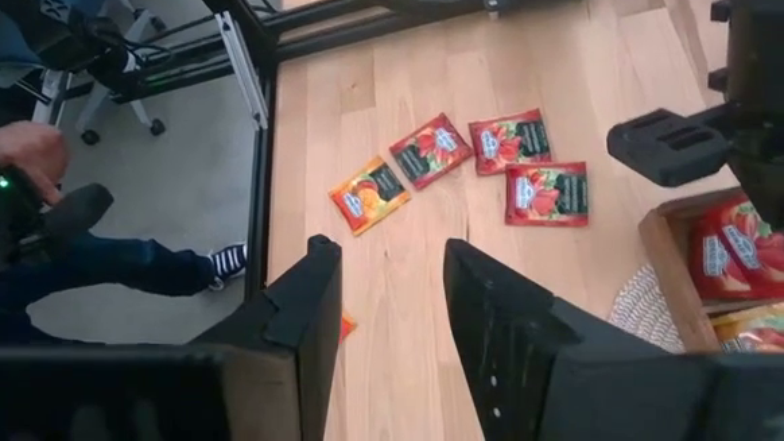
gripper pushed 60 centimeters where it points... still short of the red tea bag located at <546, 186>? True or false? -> false
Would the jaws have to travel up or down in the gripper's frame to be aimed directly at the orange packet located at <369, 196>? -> down
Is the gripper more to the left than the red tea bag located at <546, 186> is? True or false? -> true
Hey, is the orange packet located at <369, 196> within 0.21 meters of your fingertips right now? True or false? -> false
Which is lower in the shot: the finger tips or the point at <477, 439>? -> the point at <477, 439>
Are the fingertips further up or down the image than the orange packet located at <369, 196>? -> down
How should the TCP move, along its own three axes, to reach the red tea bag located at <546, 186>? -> 18.6 centimeters right, 9.1 centimeters down and 32.1 centimeters forward
